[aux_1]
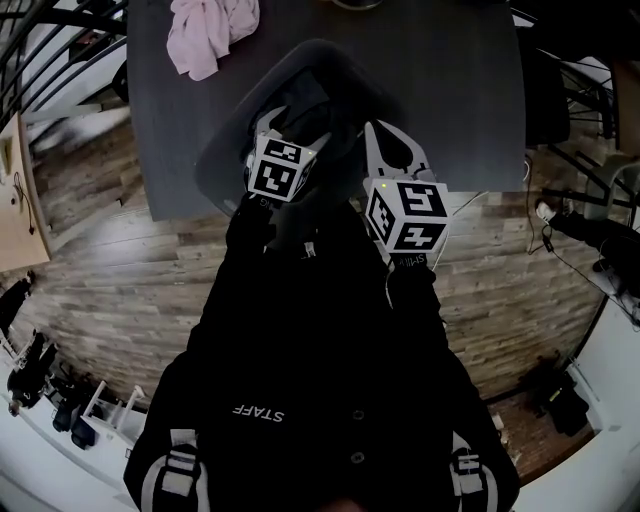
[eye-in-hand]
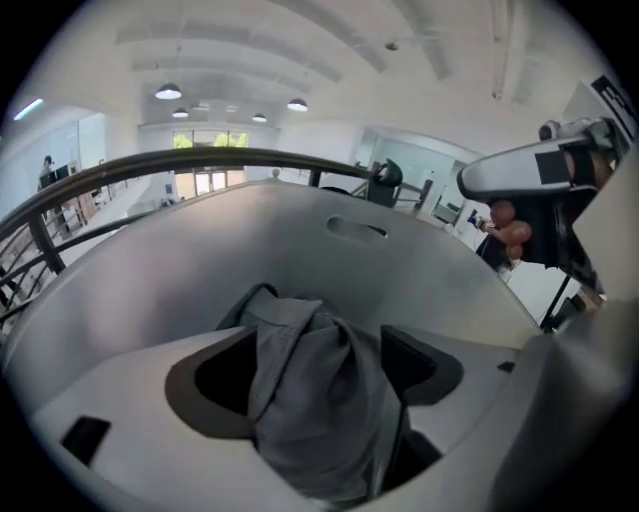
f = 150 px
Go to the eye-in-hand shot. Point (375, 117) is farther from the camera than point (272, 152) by 2.37 meters.
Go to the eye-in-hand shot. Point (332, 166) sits 0.87 meters from the camera.
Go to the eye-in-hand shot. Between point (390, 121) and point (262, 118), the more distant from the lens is point (262, 118).
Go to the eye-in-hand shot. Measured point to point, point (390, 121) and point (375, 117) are 0.45 meters apart.
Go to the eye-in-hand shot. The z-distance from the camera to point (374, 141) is 4.34 meters.
